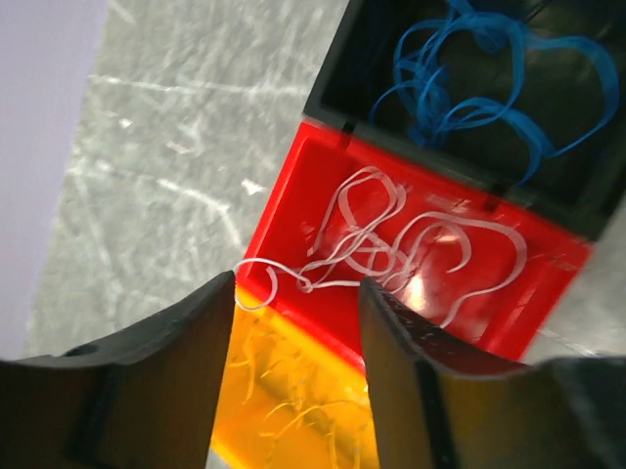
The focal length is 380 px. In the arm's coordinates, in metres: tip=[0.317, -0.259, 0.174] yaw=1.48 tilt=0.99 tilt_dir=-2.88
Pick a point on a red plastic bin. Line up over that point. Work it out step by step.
Red plastic bin: at (501, 321)
Spot straight below the gripper: (402, 265)
Gap right in the image ≈ 0.068 m
Gap up in the image ≈ -0.030 m
Image right, in the arm's axes = (cos(yaw), sin(yaw)) = (cos(1.48), sin(1.48)) = (0.091, 0.996)
Image up, in the arm's axes = (-sin(yaw), cos(yaw)) = (-0.996, 0.091)
Move = gap right * image right + gap up * image up = 0.068 * (0.091, 0.996) + (-0.030) * (-0.996, 0.091) = (0.036, 0.065) m
Goal = tip + move = (0.317, -0.259) + (0.036, 0.065) = (0.353, -0.194) m
Distance to move = sqrt(0.036^2 + 0.065^2) = 0.074 m
Lined up before moving (within 0.02 m)? 0.074 >= 0.02, so no
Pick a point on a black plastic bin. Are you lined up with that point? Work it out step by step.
Black plastic bin: at (565, 186)
Spot straight below the gripper: (402, 265)
Gap right in the image ≈ 0.104 m
Gap up in the image ≈ 0.054 m
Image right, in the arm's axes = (cos(yaw), sin(yaw)) = (cos(1.48), sin(1.48)) = (0.091, 0.996)
Image up, in the arm's axes = (-sin(yaw), cos(yaw)) = (-0.996, 0.091)
Move = gap right * image right + gap up * image up = 0.104 * (0.091, 0.996) + 0.054 * (-0.996, 0.091) = (-0.044, 0.108) m
Goal = tip + move = (0.317, -0.259) + (-0.044, 0.108) = (0.273, -0.151) m
Distance to move = sqrt((-0.044)^2 + 0.108^2) = 0.117 m
Lined up (within 0.02 m)? 0.117 >= 0.02, so no
